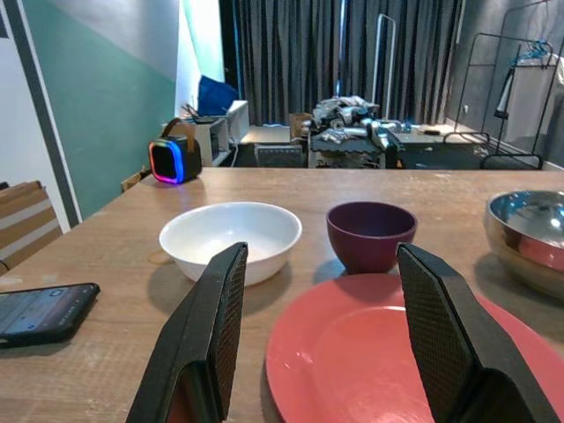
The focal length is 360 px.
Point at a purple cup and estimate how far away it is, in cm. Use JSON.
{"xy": [371, 255], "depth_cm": 36.6}
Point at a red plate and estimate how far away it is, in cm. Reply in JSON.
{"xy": [341, 365], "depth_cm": 26.6}
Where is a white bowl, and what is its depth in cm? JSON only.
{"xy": [203, 231], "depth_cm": 44.4}
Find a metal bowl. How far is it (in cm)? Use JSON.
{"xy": [523, 222], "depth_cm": 41.1}
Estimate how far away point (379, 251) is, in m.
0.36
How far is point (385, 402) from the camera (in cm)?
23.9
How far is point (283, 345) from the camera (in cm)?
28.5
